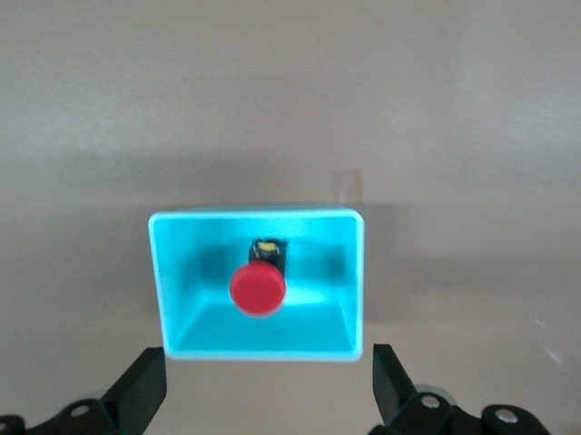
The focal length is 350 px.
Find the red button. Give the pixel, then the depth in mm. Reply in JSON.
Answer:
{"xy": [257, 289], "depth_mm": 235}

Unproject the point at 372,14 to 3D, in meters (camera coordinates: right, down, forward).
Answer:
(0.060, -0.157, 0.264)

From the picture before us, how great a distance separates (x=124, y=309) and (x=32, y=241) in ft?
0.342

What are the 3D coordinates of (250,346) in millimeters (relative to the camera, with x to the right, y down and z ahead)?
(-33, 95, 267)

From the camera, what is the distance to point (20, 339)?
0.344m

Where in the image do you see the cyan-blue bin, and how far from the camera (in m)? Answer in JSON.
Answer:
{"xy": [163, 271], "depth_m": 0.248}

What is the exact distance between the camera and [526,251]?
11.71 inches

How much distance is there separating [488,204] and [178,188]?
10.32 inches

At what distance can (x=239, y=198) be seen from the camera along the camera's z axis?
301 mm

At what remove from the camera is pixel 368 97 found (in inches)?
10.92

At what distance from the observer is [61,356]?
346mm

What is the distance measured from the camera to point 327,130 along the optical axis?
28.5 centimetres

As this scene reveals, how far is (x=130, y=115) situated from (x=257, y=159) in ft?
0.368

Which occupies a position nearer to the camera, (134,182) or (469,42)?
(469,42)

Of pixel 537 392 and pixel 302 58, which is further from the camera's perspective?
pixel 537 392

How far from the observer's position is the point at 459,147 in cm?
28.2

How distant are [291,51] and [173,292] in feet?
0.679

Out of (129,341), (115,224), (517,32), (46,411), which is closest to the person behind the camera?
(517,32)

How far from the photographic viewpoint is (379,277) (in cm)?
31.0
